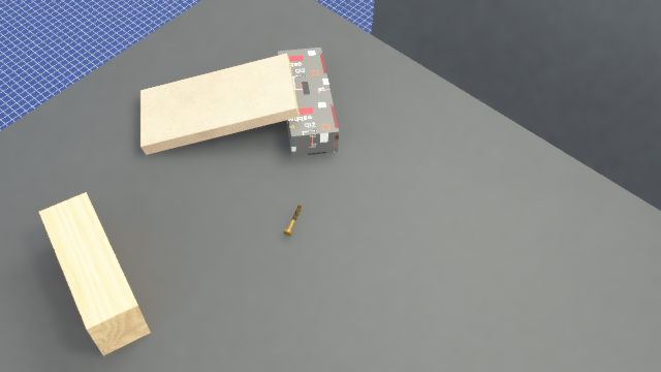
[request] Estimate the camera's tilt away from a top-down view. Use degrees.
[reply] 35
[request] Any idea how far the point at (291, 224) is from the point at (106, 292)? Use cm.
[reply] 17.0
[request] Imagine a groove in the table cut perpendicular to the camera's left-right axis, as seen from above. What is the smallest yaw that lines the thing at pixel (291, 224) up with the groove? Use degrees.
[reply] 17
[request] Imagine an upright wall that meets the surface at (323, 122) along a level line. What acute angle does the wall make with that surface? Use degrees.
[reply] 90
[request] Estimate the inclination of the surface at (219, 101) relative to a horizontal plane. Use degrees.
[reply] 12
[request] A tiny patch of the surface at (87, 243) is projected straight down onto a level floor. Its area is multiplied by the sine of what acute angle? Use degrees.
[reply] 90
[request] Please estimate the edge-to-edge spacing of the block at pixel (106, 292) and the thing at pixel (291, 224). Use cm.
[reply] 13.7
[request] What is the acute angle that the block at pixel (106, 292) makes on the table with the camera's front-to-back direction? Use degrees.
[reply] 33
